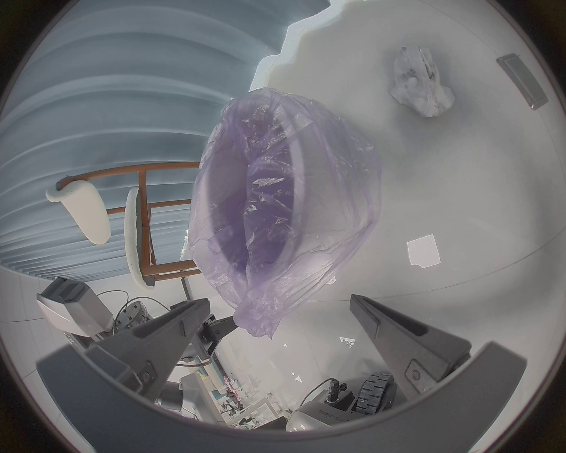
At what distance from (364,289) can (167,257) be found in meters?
2.889

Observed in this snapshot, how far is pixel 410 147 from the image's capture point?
0.652 ft

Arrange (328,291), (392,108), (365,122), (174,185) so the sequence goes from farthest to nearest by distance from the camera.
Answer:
1. (174,185)
2. (328,291)
3. (365,122)
4. (392,108)

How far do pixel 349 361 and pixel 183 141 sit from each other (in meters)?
1.068

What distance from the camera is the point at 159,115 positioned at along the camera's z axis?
382 millimetres

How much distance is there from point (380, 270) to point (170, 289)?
401.3 cm

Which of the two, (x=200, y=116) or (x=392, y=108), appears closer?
(x=392, y=108)

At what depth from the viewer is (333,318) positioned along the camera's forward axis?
0.375 m

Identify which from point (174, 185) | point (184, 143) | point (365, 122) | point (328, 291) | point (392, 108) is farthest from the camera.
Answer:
point (174, 185)

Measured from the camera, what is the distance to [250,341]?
0.841 metres

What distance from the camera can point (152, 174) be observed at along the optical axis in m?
0.636

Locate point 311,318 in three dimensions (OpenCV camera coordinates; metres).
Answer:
(0.097, 0.291, 0.438)

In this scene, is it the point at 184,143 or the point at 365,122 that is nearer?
the point at 365,122

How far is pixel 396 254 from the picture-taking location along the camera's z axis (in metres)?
0.249

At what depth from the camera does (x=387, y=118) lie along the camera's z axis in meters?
0.212

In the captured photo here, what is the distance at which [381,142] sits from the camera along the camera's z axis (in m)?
0.236

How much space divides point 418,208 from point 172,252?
8.952 feet

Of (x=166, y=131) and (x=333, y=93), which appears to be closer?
(x=333, y=93)

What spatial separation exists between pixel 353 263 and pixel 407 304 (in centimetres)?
14.8

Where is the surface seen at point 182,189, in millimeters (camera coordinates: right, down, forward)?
(-606, -229, 828)

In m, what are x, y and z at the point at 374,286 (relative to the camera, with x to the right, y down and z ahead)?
(0.202, 0.129, 0.286)

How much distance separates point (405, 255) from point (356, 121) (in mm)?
283

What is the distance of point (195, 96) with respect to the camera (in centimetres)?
42.5
